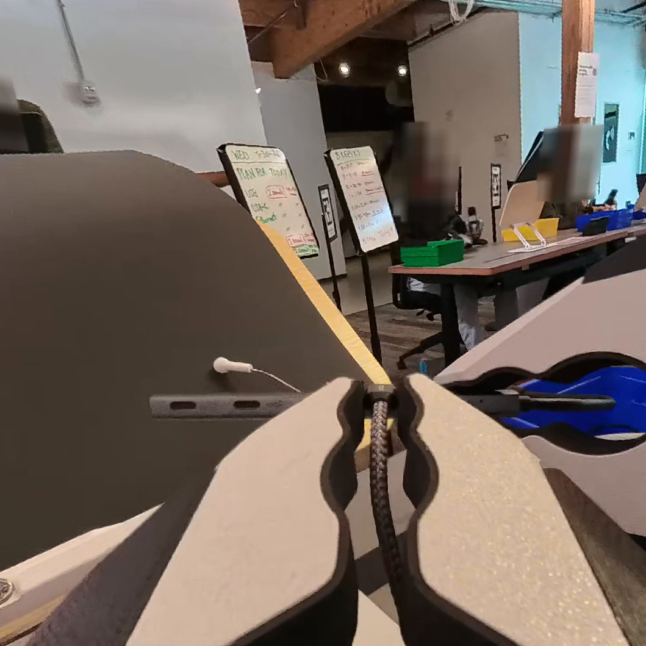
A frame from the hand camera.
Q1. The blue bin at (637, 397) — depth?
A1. about 52.8 cm

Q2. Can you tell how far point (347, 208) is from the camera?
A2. about 168.4 cm

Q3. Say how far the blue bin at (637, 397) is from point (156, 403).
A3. about 55.9 cm

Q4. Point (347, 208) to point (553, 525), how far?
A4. about 165.4 cm

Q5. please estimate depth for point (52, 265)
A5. about 36.3 cm

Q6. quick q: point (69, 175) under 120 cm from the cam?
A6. yes

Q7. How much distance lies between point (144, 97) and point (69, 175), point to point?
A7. about 440.6 cm

